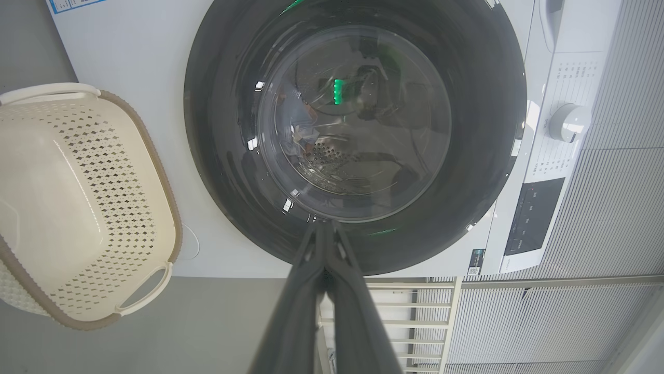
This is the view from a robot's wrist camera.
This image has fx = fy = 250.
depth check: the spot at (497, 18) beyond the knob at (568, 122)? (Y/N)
N
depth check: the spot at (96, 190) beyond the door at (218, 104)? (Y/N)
Y
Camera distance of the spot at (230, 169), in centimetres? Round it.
40 centimetres
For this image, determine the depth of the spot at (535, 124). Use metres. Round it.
0.39 metres
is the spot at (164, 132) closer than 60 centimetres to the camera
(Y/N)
Y
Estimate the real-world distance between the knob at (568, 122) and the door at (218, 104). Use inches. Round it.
21 inches
